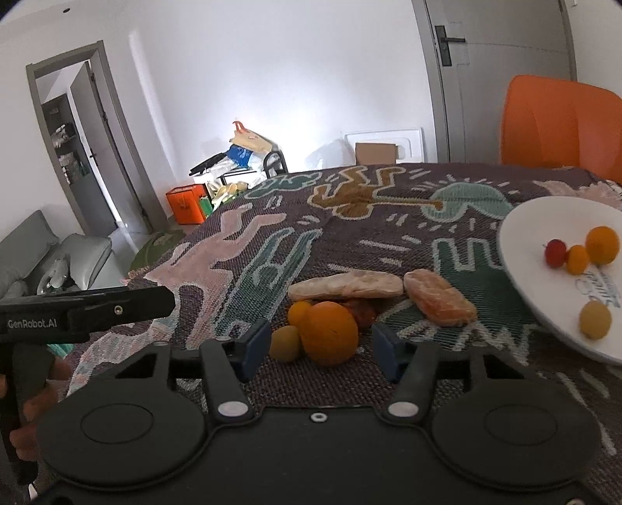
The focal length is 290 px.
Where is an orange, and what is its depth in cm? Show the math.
Position in the image: (329, 330)
Edges: (321, 302), (337, 365)
Apparent span = sqrt((337 - 321)^2 + (365 - 302)^2) = 65 px
Actual span ≈ 4.3 cm
Distance = focal length * actual span / apparent span = 290 * 4.3 / 65 = 19.2 cm
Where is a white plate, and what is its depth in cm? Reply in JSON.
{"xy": [556, 295], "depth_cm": 17.0}
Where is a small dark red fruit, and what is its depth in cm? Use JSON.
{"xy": [556, 248], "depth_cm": 18.4}
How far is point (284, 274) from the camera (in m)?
0.28
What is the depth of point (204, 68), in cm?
168.2
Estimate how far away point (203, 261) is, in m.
0.34
